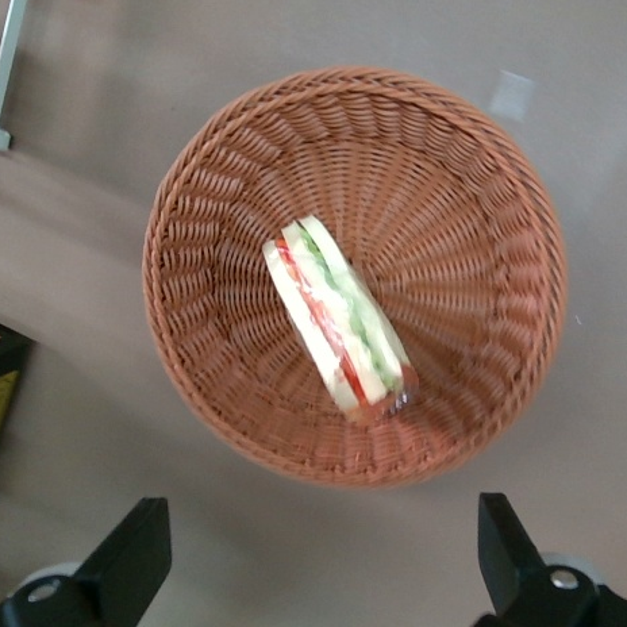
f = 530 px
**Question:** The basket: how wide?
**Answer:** 0.291 meters

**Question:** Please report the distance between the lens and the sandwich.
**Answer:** 0.333 meters

